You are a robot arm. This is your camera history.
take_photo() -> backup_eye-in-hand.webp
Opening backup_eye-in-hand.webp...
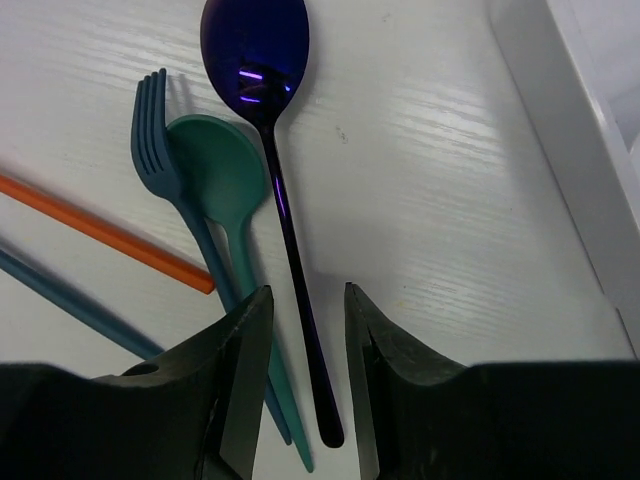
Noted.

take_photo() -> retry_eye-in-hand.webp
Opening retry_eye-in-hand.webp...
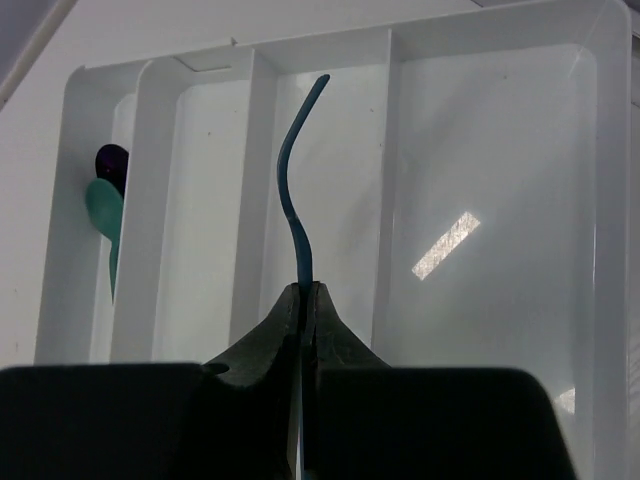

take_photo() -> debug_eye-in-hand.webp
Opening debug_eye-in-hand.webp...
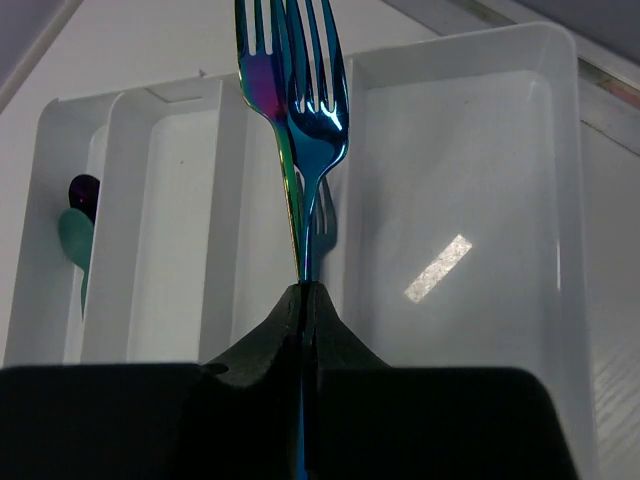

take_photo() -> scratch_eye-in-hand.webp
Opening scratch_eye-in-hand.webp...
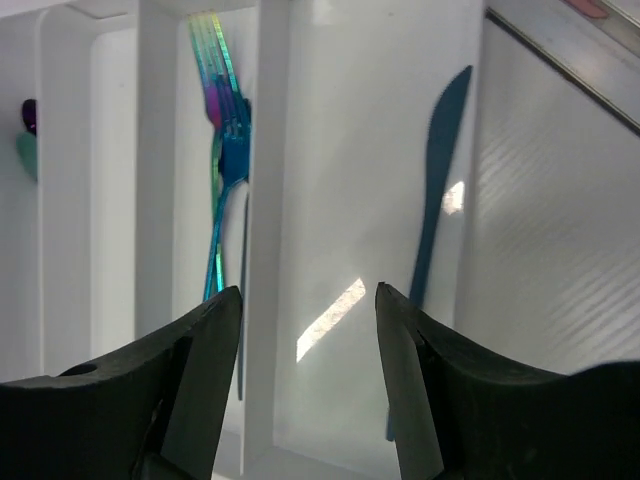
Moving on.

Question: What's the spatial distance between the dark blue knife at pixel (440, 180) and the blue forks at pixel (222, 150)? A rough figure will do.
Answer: 12cm

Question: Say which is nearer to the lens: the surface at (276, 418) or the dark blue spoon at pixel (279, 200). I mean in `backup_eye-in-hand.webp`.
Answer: The dark blue spoon at pixel (279, 200)

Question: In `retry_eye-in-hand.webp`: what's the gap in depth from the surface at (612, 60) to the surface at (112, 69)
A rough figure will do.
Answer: 8cm

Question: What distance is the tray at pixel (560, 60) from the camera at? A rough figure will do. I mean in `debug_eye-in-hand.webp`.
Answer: 19cm

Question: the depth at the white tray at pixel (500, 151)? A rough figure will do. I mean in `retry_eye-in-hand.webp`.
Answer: 21cm

